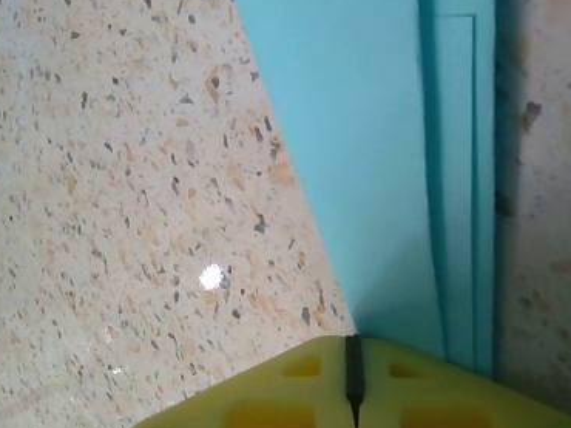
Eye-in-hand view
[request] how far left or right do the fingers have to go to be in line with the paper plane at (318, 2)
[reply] 0.6 cm to the left
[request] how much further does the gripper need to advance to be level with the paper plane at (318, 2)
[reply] 1.6 cm
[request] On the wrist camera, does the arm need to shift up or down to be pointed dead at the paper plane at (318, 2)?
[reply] Up
